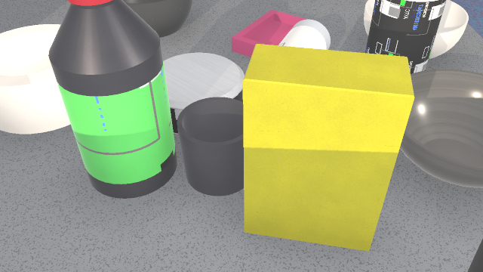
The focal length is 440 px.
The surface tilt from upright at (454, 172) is 17°.
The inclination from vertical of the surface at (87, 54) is 35°.
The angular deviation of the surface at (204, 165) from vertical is 2°.
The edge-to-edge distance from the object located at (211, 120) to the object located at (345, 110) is 7 millimeters.
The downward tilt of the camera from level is 40°.
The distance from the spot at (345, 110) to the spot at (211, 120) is 140 millimeters.
